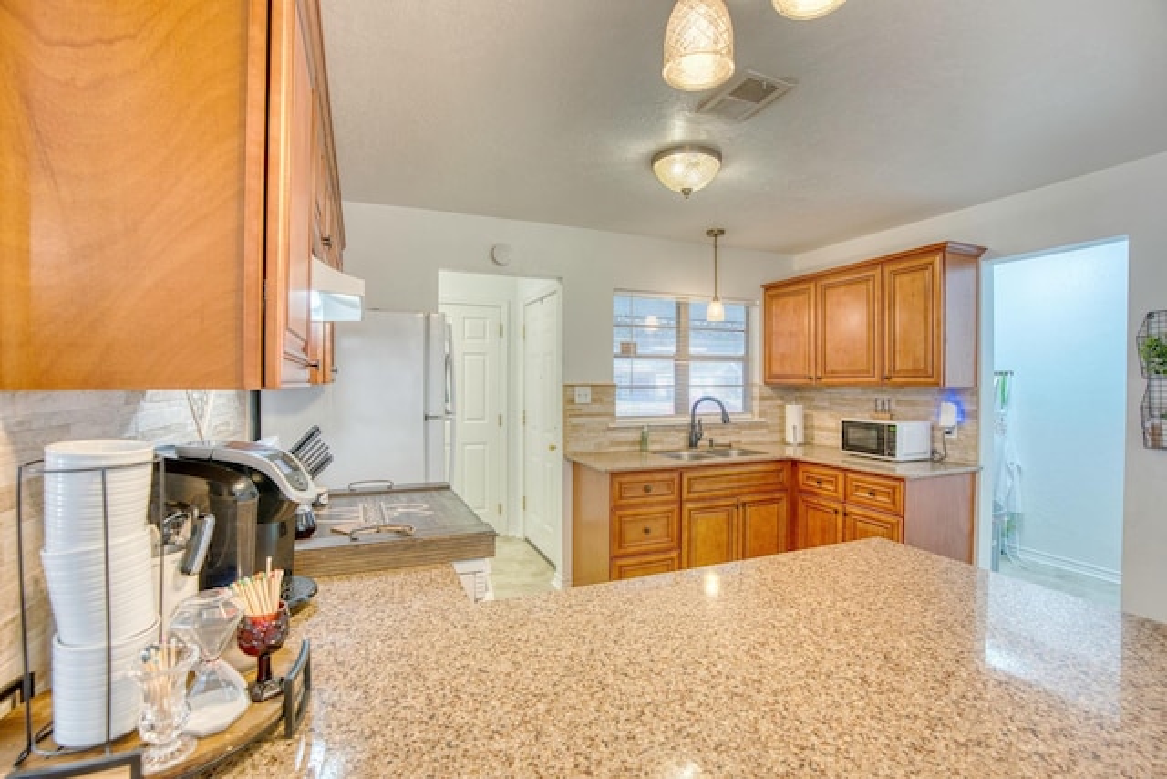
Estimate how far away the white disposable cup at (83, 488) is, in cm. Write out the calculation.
Opposite edges: (89, 439), (89, 546)
True span ≈ 12.6 cm
Span in the image = 546 - 439 = 107 px
Focal length ≈ 550 px
Distance = focal length * true span / span in the image = 550 * 12.6 / 107 = 64.8 cm
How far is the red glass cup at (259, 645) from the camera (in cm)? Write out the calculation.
Opposite edges: (280, 600), (268, 699)
True span ≈ 14.2 cm
Span in the image = sqrt((280 - 268)^2 + (699 - 600)^2) = 100 px
Distance = focal length * true span / span in the image = 550 * 14.2 / 100 = 78.1 cm
